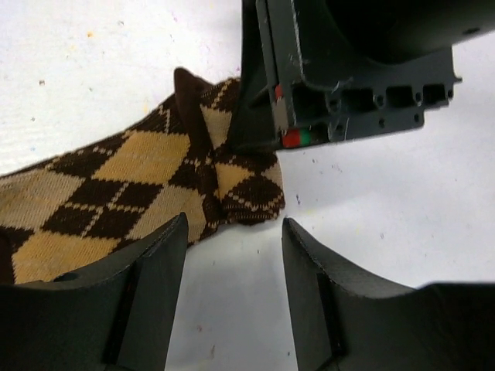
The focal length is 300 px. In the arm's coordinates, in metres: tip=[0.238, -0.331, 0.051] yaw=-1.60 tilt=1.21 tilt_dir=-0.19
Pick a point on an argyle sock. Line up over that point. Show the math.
Argyle sock: at (74, 208)
Where the gripper would land: (214, 232)
Offset right in the image ≈ -0.075 m
Offset up in the image ≈ 0.008 m
Image right, in the arm's axes = (cos(yaw), sin(yaw)) = (cos(-1.60), sin(-1.60)) = (-0.029, -1.000)
Image up, in the arm's axes = (-sin(yaw), cos(yaw)) = (1.000, -0.029)
Move = offset right × image right + offset up × image up = -0.075 × (-0.029, -1.000) + 0.008 × (1.000, -0.029) = (0.010, 0.075) m
Goal = tip + move = (0.238, -0.331) + (0.010, 0.075) = (0.248, -0.256) m
Distance to move = √(0.010² + 0.075²) = 0.076 m
Already lined up (within 0.02 m)? 0.076 ≥ 0.02, so no
